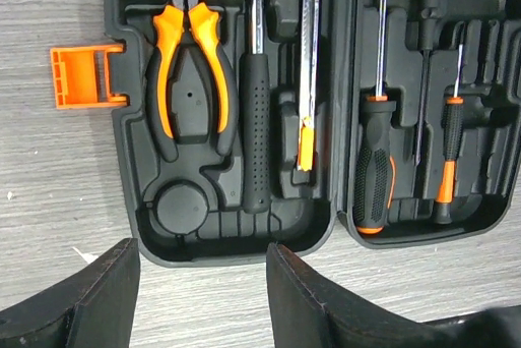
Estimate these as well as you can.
What's the sideways correction so the jaws line up with the small screwdriver at (452, 122)?
a) right 180 millimeters
b) left 180 millimeters
Answer:
a) right 180 millimeters
How far ahead of your fingertips is the small screwdriver at (452, 122), counting only the way the gripper faces?
a) 147 millimeters
b) 314 millimeters
Answer:
a) 147 millimeters
Could you tell me how far to the left or right the tool case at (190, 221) is from the fingers, in millimetres?
Answer:
left 10 millimeters
